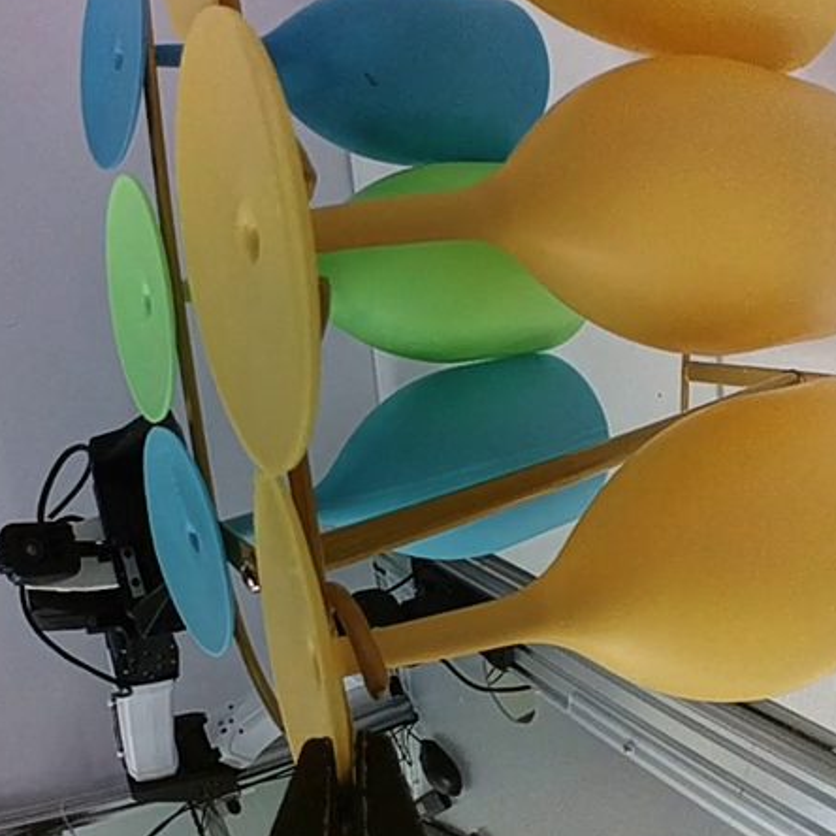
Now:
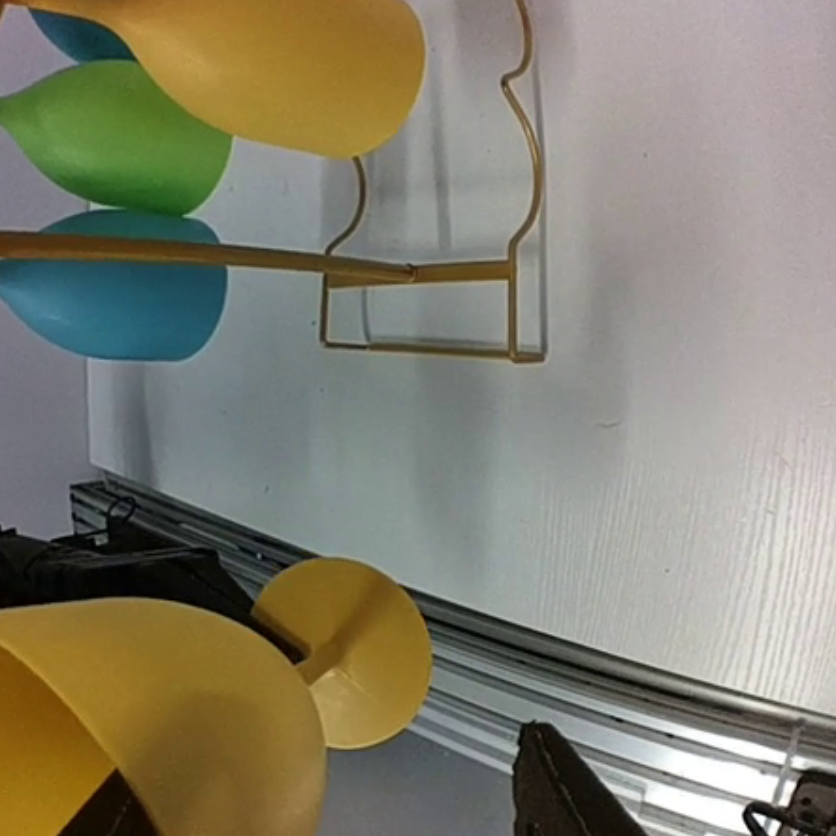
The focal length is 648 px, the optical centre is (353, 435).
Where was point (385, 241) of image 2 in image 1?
hidden
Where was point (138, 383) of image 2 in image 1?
hidden
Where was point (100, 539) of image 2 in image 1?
[406, 591]
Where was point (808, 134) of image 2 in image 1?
out of view
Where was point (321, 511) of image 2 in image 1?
hidden
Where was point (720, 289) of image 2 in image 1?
out of view
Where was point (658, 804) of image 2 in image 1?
out of view
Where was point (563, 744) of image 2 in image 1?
on the gripper
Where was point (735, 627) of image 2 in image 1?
out of view
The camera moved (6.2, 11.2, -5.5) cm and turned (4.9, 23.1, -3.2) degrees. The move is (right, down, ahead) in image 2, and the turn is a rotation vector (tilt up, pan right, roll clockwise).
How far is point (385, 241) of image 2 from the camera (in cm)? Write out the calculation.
Match in image 1: hidden, so can't triangulate
Depth by eye ≈ 47.1 cm
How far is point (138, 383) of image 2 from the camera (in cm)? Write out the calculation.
Match in image 1: hidden, so can't triangulate
Depth by eye ≈ 75.2 cm
